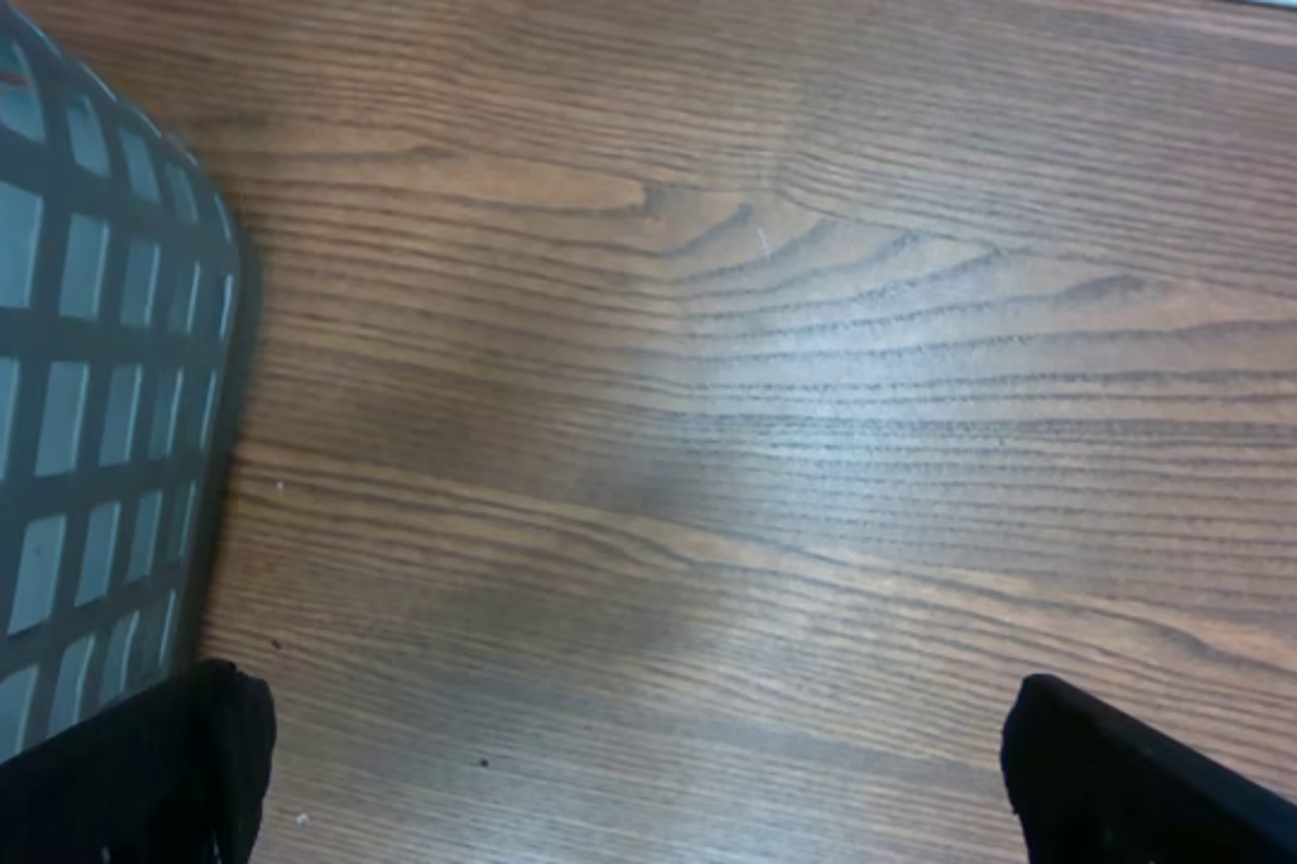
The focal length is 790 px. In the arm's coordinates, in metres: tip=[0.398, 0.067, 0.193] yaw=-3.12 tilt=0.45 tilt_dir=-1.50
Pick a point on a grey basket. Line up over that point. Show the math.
Grey basket: pixel (58, 275)
Where the gripper would land: (635, 521)
Gap right in the image ≈ -0.124 m
Gap up in the image ≈ 0.066 m
Image right, in the arm's axes = (cos(yaw), sin(yaw)) = (cos(-3.12), sin(-3.12)) = (-1.000, -0.022)
Image up, in the arm's axes = (-sin(yaw), cos(yaw)) = (0.022, -1.000)
Move = gap right × image right + gap up × image up = -0.124 × (-1.000, -0.022) + 0.066 × (0.022, -1.000) = (0.125, -0.063) m
Goal = tip + move = (0.398, 0.067) + (0.125, -0.063) = (0.523, 0.004) m
Length of the move = √(0.125² + (-0.063)²) = 0.140 m
Lined up to begin with (within 0.02 m)? 0.140 ≥ 0.02, so no
